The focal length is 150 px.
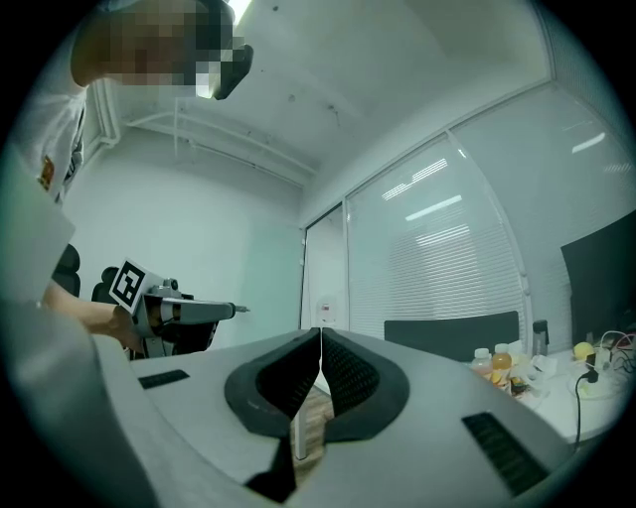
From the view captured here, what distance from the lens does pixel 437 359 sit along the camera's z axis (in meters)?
0.05

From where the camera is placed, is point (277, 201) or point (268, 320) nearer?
point (268, 320)

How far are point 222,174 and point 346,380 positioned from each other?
9.526ft

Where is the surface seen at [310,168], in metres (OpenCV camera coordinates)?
(-0.179, -1.605, 2.558)

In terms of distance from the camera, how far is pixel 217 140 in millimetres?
1819

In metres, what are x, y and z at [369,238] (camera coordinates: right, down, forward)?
(0.450, -0.143, 1.330)

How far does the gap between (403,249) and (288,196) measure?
225.1 centimetres

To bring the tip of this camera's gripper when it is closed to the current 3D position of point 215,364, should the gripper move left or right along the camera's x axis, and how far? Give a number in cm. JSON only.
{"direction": "left", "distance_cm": 3.9}

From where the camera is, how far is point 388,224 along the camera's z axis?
3.907 feet

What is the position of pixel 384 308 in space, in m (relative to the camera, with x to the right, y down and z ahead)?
(0.479, 0.406, 1.036)

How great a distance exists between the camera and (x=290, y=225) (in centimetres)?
242.5

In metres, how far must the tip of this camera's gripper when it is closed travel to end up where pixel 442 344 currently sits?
0.97

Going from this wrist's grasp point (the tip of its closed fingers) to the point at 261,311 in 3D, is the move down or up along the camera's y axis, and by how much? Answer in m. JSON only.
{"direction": "down", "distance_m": 0.691}

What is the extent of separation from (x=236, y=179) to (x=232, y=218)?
2.547 feet

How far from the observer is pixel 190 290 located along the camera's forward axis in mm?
1454

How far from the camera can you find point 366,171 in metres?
1.53

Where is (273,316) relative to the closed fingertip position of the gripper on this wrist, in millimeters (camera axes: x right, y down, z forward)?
(-611, 774, 1756)

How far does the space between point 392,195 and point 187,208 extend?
2533mm

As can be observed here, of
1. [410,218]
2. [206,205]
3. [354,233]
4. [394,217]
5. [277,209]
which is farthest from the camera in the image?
[277,209]

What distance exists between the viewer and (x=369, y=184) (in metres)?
1.49

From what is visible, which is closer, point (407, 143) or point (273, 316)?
point (407, 143)

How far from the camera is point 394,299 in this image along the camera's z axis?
3.247 ft

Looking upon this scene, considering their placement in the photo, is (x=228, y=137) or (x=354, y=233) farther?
(x=228, y=137)

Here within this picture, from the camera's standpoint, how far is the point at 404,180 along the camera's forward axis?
3.696ft

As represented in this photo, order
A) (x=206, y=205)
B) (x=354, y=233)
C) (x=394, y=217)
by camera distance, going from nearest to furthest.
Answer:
(x=394, y=217) < (x=354, y=233) < (x=206, y=205)

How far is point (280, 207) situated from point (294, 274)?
3.818 feet

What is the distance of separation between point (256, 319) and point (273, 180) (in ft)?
7.81
